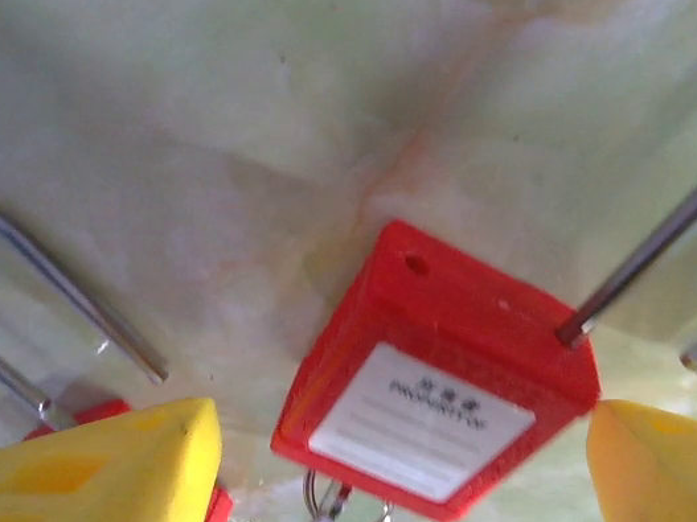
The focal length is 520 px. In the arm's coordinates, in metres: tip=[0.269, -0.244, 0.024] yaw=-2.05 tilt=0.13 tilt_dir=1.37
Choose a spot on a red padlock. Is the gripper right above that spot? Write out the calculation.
Red padlock: pixel (439, 375)
Where the gripper would land: (402, 391)
Error right in the image ≈ 0.007 m
Error up in the image ≈ 0.016 m
Image right, in the arm's axes = (cos(yaw), sin(yaw)) = (cos(-2.05), sin(-2.05)) = (-0.461, -0.887)
Image up, in the arm's axes = (-sin(yaw), cos(yaw)) = (0.887, -0.461)
Move = error right × image right + error up × image up = 0.007 × (-0.461, -0.887) + 0.016 × (0.887, -0.461) = (0.011, -0.014) m
New position = tip + move = (0.269, -0.244) + (0.011, -0.014) = (0.280, -0.258) m
Distance to move = √(0.011² + (-0.014)²) = 0.018 m
Lined up (within 0.02 m)? 0.018 < 0.02, so yes
